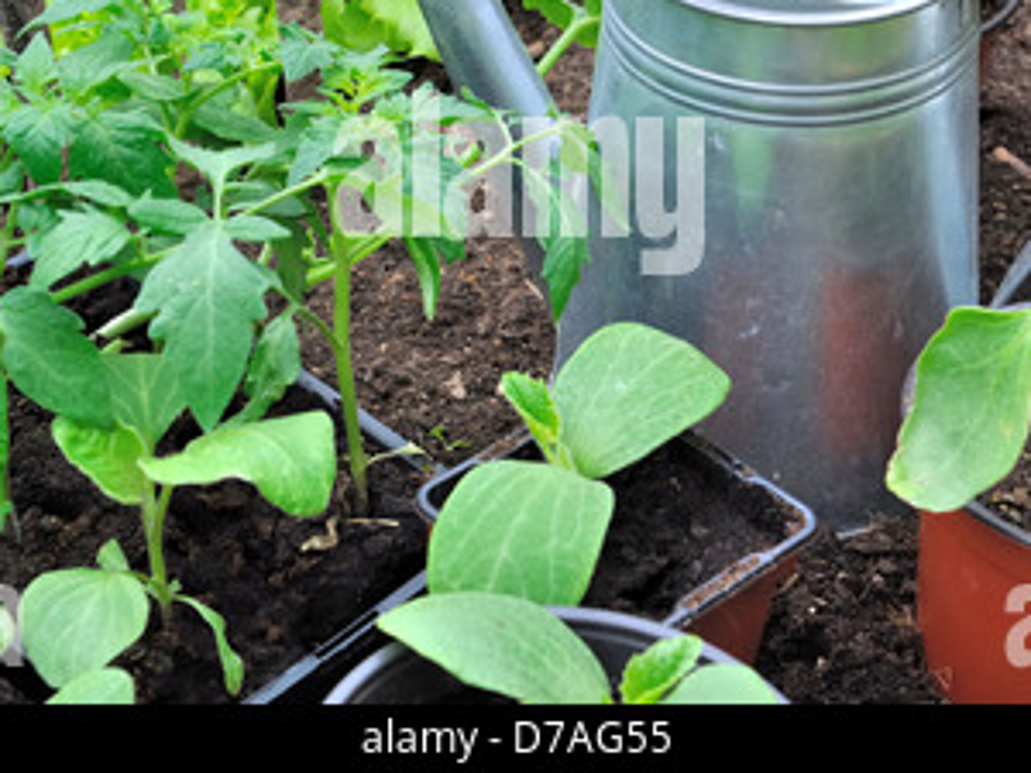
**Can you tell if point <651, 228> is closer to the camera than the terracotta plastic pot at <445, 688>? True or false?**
false

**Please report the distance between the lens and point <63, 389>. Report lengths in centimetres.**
approx. 78.8 cm

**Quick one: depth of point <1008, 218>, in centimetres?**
approx. 107.8 cm

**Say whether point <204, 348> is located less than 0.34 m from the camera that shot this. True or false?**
false

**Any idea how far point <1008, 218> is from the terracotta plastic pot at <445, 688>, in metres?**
approx. 0.384 m

